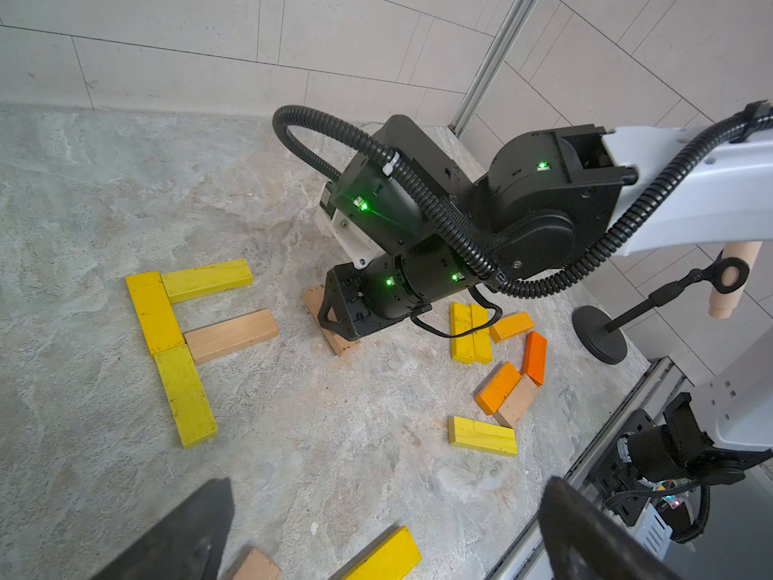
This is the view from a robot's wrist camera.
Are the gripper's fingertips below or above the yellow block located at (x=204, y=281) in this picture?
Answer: Below.
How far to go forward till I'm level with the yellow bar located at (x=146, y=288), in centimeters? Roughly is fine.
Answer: 23 cm.
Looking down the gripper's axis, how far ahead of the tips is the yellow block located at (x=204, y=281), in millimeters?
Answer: 261 mm.
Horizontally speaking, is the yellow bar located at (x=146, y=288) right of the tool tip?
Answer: No.
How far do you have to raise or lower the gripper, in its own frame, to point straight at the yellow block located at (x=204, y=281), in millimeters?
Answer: Down: 49 mm.
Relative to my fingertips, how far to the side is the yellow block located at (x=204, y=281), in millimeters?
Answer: Left: 197 mm.
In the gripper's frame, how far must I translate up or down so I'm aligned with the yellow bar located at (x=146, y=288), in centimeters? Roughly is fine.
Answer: Down: 4 cm.
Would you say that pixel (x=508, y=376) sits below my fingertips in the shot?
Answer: No.
